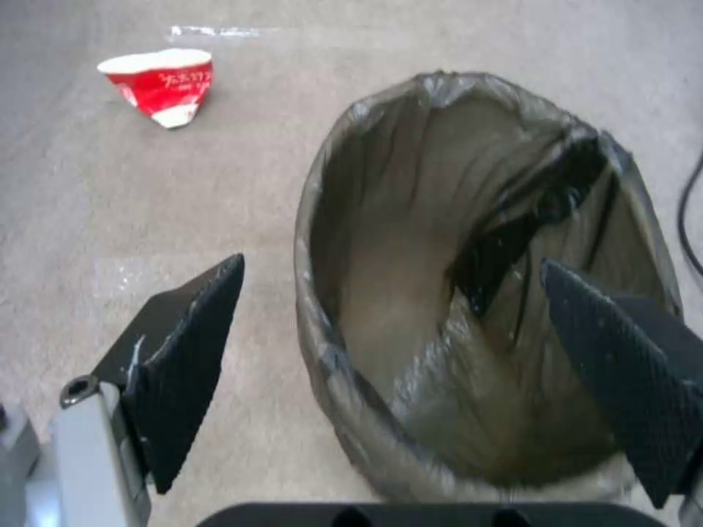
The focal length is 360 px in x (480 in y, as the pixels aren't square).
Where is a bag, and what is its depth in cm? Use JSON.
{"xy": [440, 242], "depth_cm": 37.6}
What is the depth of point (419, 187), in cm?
33.8
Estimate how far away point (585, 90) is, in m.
0.68
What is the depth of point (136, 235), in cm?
50.0
